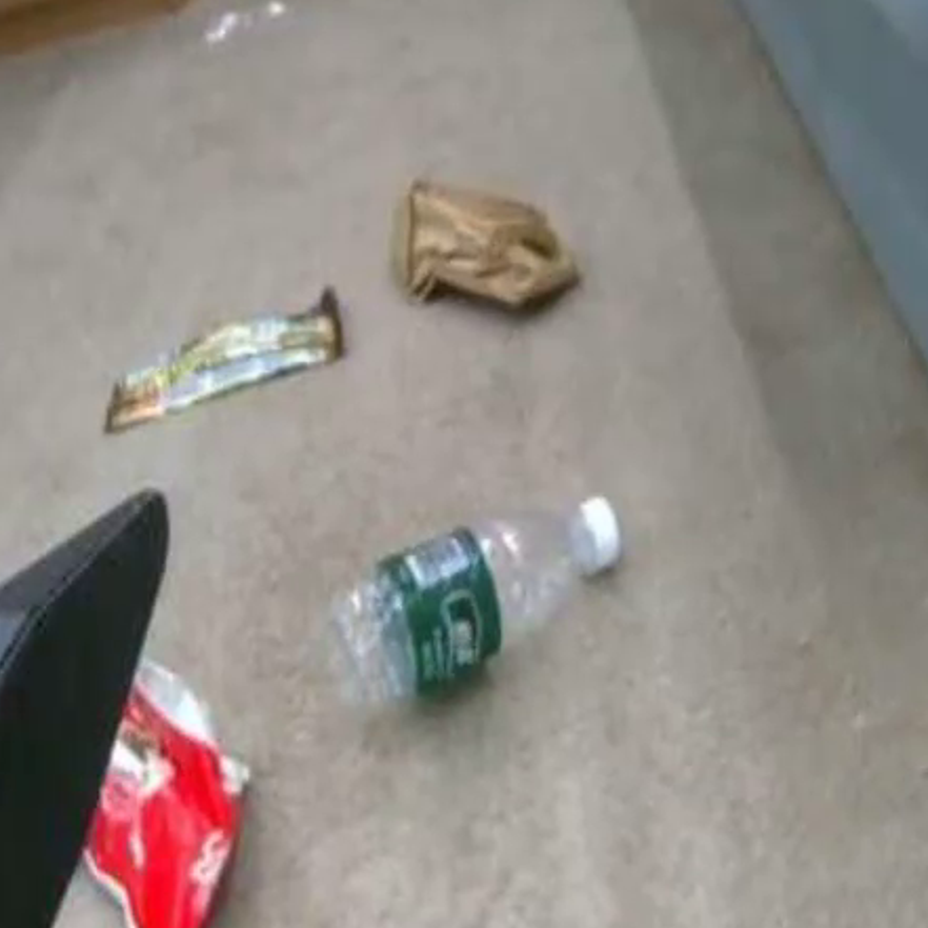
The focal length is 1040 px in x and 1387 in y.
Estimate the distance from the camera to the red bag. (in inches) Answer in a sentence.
The distance between the lens and the red bag is 20.6 inches.
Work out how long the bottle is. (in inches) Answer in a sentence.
The overall length of the bottle works out to 7.0 inches.
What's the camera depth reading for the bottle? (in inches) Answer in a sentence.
Looking through the camera, the bottle is about 22.3 inches away.
